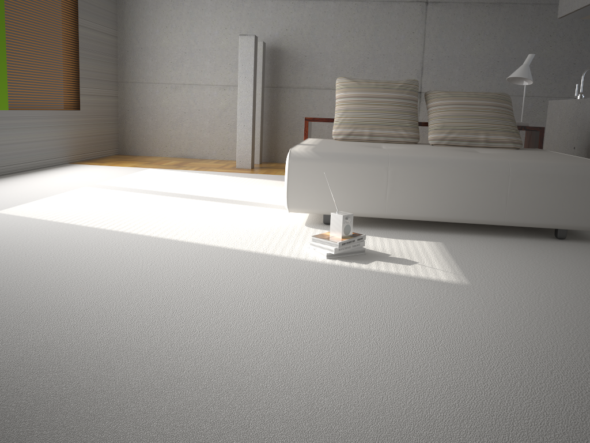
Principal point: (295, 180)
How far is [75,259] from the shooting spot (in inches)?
101

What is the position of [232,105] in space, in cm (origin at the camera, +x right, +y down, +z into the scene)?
(-92, -110, 747)

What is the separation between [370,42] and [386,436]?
21.2ft

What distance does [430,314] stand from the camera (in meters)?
2.04

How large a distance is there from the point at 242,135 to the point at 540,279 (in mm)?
4563

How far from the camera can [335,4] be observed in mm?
7112

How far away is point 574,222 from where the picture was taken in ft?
10.8

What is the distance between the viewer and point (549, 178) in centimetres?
326

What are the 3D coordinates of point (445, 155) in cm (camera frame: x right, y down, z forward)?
(103, -17, 347)

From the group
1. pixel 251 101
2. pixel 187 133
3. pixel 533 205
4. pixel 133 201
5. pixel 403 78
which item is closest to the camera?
pixel 533 205

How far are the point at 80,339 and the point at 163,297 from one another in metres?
0.44

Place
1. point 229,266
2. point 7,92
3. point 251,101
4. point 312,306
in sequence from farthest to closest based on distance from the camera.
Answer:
point 251,101
point 7,92
point 229,266
point 312,306

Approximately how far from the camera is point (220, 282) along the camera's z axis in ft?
7.57

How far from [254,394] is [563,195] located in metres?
2.65

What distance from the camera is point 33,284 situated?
86.6 inches

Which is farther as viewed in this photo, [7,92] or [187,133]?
[187,133]

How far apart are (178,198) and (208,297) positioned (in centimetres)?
235

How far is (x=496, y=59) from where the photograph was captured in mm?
6968

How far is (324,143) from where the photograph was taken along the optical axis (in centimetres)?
417

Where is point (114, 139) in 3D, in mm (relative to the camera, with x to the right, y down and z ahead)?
(-2695, -610, 7624)

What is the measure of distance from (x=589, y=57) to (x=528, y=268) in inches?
211

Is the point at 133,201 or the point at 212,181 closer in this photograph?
the point at 133,201

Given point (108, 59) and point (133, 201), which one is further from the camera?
point (108, 59)
